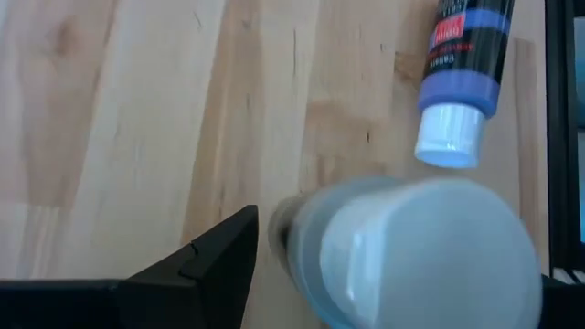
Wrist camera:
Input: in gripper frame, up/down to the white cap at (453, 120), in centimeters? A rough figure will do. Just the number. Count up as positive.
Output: +3
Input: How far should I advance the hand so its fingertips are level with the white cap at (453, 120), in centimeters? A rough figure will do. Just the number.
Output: 3
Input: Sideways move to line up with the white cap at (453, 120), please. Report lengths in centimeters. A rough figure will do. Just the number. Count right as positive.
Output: +6
